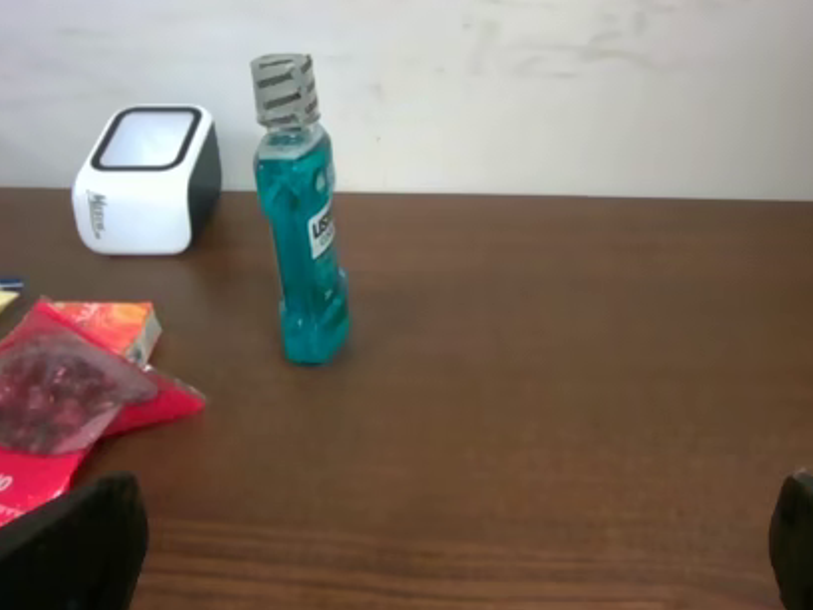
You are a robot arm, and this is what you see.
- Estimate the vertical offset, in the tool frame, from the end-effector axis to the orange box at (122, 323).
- down 0.118 meters
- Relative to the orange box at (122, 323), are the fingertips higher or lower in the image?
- lower
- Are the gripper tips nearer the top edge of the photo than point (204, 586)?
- yes
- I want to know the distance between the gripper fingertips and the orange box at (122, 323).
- 0.349 meters
